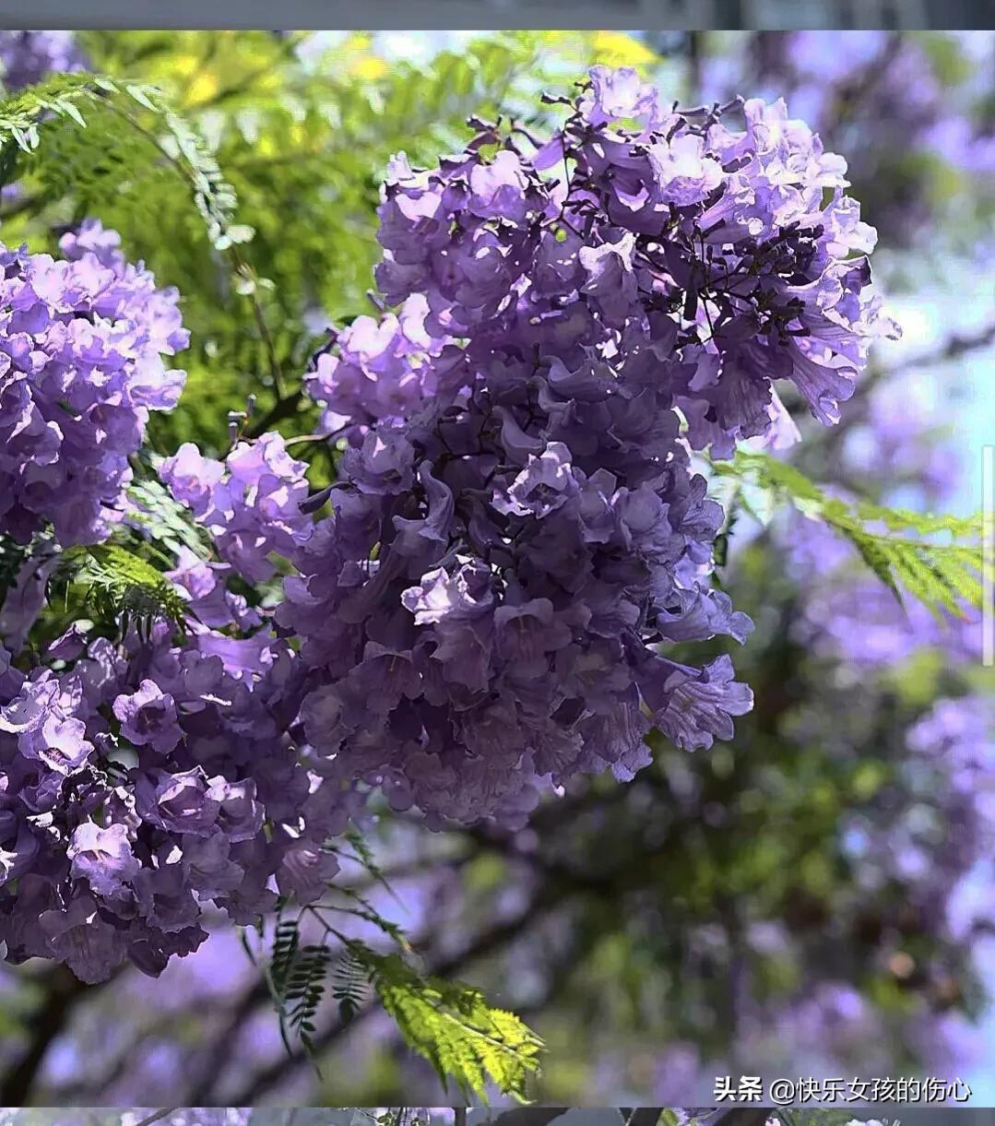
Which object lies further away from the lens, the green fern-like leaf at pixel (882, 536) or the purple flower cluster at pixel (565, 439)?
green fern-like leaf
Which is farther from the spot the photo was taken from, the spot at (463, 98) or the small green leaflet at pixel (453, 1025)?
spot at (463, 98)
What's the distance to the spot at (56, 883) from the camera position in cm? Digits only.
73.9
